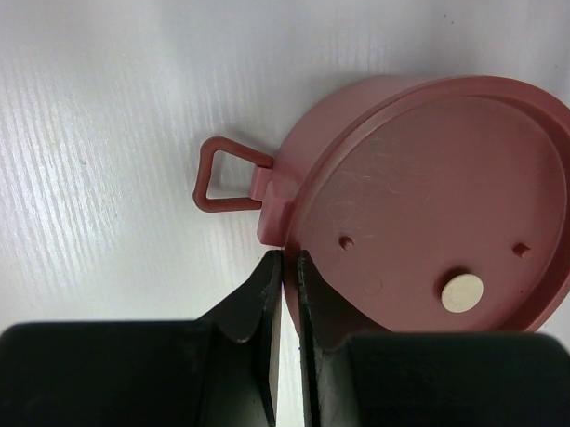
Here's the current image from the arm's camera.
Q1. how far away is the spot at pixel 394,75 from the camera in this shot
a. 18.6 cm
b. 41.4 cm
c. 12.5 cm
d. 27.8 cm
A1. a. 18.6 cm

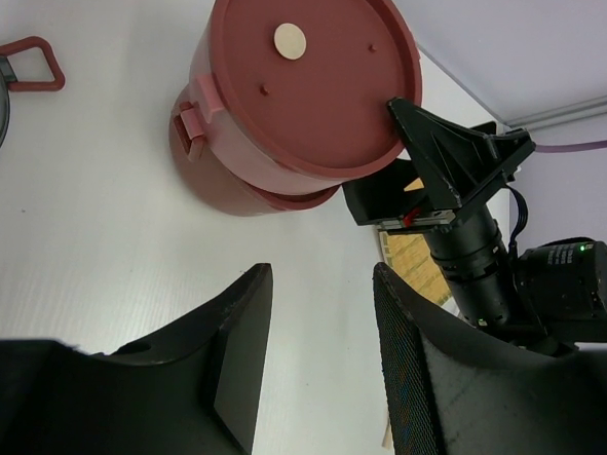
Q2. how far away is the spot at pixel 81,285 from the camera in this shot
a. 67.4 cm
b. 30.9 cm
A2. b. 30.9 cm

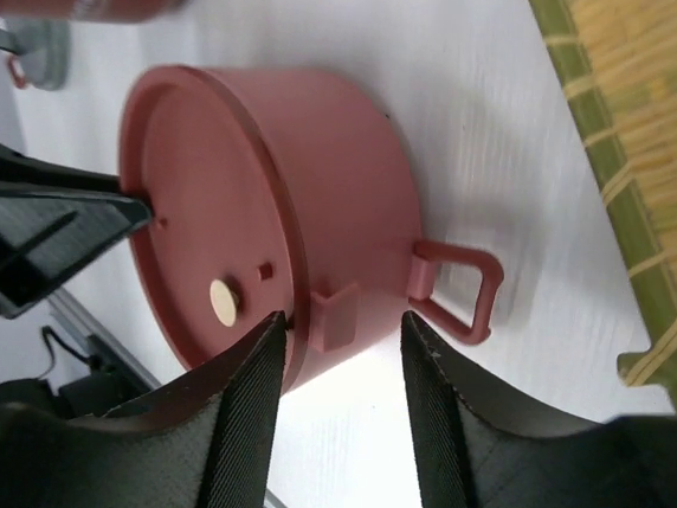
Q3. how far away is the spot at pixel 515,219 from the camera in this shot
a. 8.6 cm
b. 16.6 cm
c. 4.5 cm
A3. b. 16.6 cm

